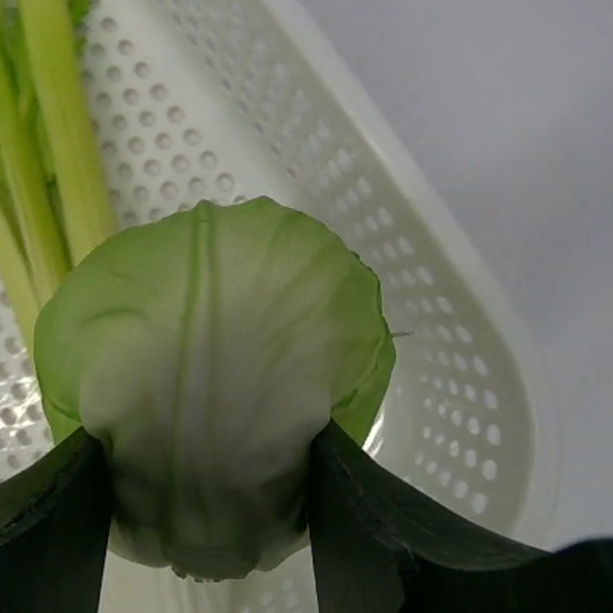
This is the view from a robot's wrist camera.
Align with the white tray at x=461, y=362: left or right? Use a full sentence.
With respect to the fingers, the white tray at x=461, y=362 is located on the right.
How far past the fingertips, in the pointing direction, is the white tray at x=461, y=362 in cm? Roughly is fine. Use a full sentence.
Moving straight along its axis, the tool tip reaches the level of the white tray at x=461, y=362 after 5 cm.
